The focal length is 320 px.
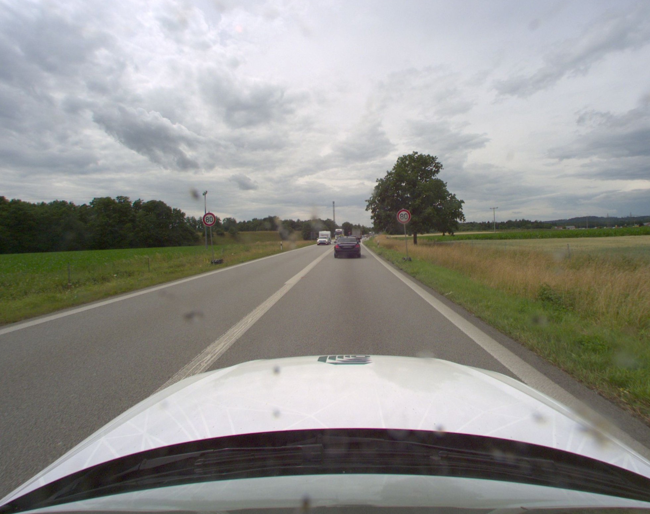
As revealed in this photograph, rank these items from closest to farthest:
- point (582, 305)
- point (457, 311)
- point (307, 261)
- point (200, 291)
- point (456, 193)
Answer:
point (457, 311) → point (582, 305) → point (200, 291) → point (307, 261) → point (456, 193)

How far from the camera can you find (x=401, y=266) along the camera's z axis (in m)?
14.6

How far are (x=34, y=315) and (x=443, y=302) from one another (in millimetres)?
8583

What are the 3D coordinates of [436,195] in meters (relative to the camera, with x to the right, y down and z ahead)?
(13.14, -7.09, 36.46)

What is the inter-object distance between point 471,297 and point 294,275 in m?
7.16

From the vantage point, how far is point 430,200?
35528mm

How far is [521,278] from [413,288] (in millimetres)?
2961

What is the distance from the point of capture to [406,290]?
870 centimetres

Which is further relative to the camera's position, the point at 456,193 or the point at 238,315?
the point at 456,193

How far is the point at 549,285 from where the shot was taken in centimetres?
808

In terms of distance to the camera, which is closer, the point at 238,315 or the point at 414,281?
the point at 238,315

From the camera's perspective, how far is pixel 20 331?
574cm

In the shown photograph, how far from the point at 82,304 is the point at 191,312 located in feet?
10.6

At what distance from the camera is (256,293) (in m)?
8.81

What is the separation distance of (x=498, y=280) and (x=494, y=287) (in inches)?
16.5

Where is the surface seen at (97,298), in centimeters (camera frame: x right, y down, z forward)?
(-579, 102, 861)

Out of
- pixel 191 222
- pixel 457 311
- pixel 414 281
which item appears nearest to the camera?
pixel 457 311

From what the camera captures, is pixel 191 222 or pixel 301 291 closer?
pixel 301 291

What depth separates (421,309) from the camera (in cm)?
656

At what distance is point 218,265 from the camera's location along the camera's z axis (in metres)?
17.7

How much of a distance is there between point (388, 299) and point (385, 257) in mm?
14380

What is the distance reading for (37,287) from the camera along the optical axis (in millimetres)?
13180

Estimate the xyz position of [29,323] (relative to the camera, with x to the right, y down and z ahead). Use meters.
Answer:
(-5.41, 1.19, 6.27)
